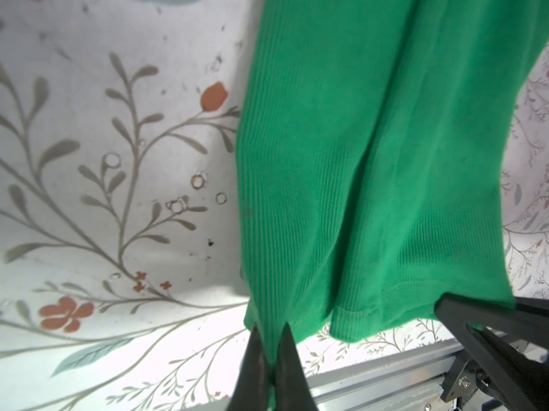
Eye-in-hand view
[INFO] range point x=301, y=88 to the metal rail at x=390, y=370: 250 mm
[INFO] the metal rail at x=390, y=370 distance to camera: 220 mm
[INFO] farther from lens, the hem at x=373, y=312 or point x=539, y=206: Point x=539, y=206
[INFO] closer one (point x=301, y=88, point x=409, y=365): Point x=301, y=88
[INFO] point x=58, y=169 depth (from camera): 74 mm
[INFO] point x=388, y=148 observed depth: 109 mm
